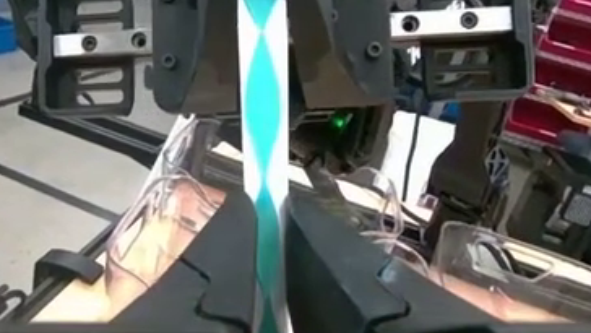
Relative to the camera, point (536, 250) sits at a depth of 803 mm.
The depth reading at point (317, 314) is 81 mm.
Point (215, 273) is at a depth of 70 mm.
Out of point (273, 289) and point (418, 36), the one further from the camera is point (418, 36).
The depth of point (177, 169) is 660 mm.
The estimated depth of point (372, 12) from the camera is 177 mm.
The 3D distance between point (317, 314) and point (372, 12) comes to 123 mm.
